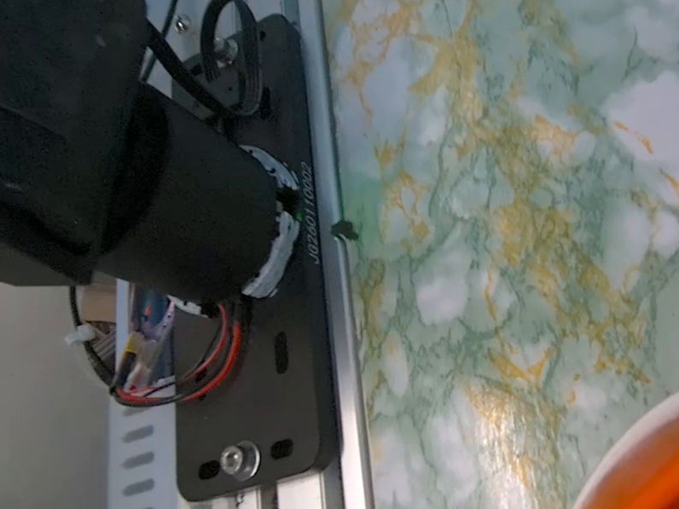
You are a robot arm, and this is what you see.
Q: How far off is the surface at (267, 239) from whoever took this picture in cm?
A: 23.8 cm
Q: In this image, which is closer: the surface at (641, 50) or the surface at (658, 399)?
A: the surface at (658, 399)
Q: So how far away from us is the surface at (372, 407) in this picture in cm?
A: 21.7 cm
